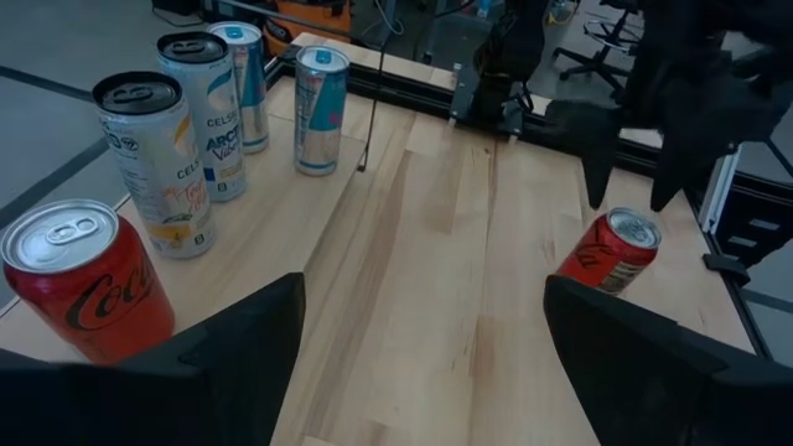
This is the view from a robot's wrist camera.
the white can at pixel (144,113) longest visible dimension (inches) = 6.2
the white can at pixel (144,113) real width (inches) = 2.1
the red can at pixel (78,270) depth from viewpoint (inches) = 8.5
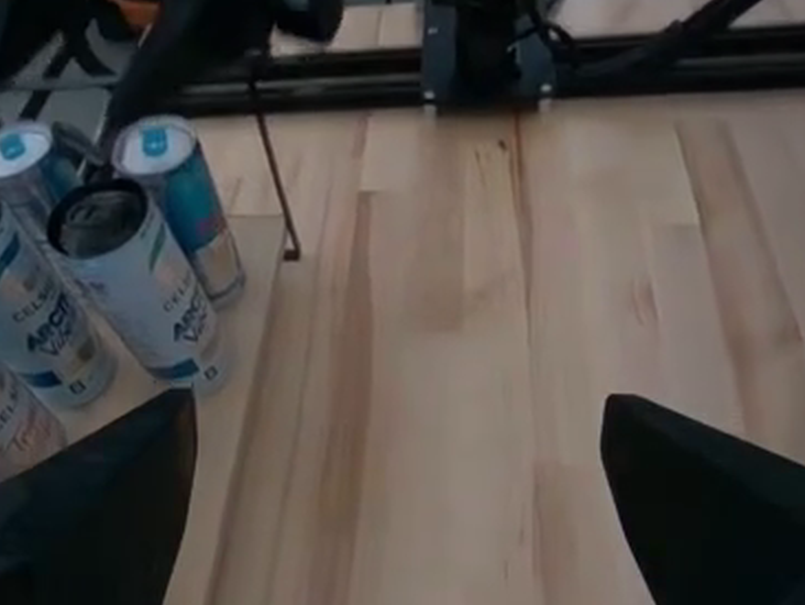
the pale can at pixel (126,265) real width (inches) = 2.0
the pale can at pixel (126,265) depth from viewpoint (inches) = 14.0
